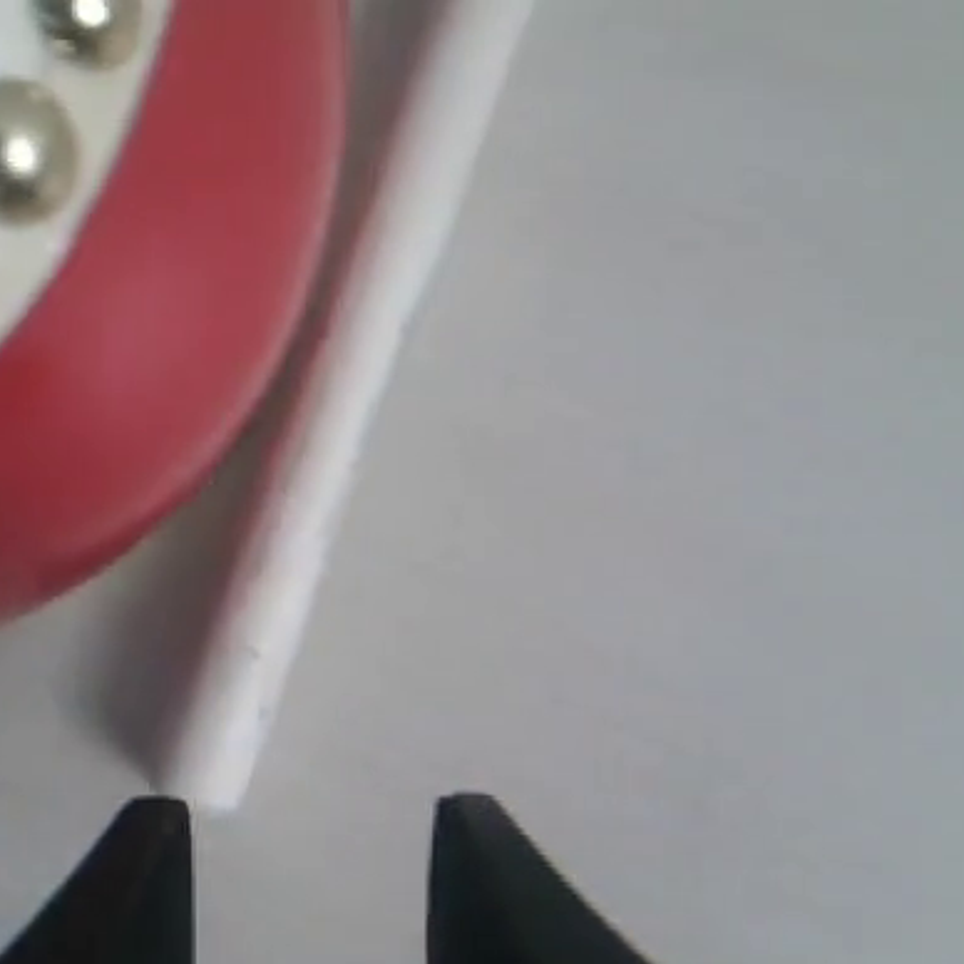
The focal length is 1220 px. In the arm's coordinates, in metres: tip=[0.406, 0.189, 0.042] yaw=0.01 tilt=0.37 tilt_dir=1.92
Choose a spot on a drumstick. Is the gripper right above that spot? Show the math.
Drumstick: pixel (296, 545)
Where the gripper would land: (357, 770)
Error right in the image ≈ -0.010 m
Error up in the image ≈ 0.034 m
Image right, in the arm's axes = (cos(yaw), sin(yaw)) = (cos(0.01), sin(0.01)) = (1.000, 0.010)
Image up, in the arm's axes = (-sin(yaw), cos(yaw)) = (-0.010, 1.000)
Move = error right × image right + error up × image up = -0.010 × (1.000, 0.010) + 0.034 × (-0.010, 1.000) = (-0.010, 0.034) m
New position = tip + move = (0.406, 0.189) + (-0.010, 0.034) = (0.396, 0.223) m
Distance to move = √((-0.010)² + 0.034²) = 0.035 m
Lined up (within 0.02 m)? 0.035 ≥ 0.02, so no
